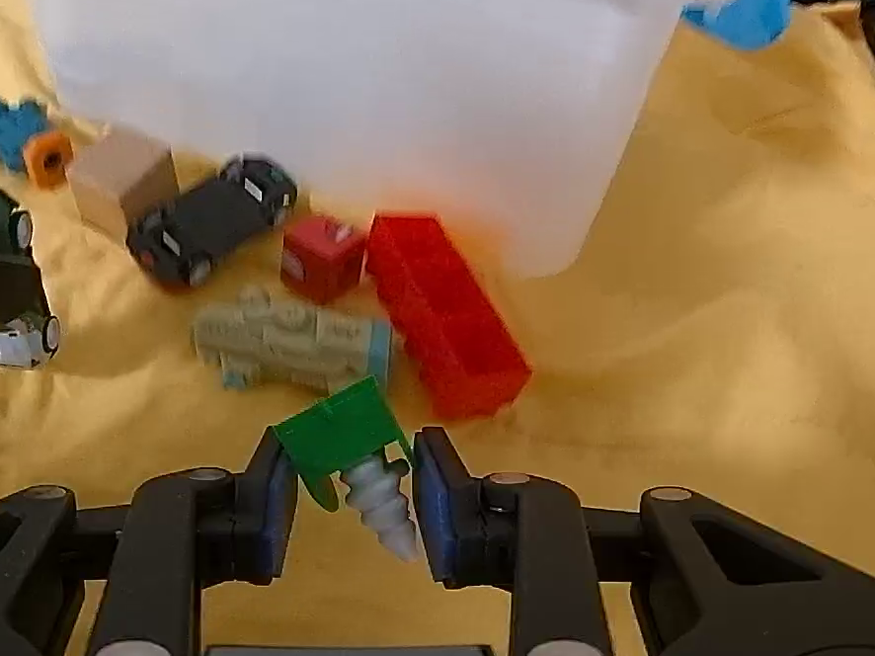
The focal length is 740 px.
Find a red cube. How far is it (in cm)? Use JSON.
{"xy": [322, 252], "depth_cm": 24.4}
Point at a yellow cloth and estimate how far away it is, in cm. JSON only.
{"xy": [739, 337], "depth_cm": 22.9}
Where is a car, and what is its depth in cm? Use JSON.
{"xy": [179, 243], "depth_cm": 25.2}
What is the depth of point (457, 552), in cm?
9.6
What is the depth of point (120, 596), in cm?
6.6
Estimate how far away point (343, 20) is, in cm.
21.5
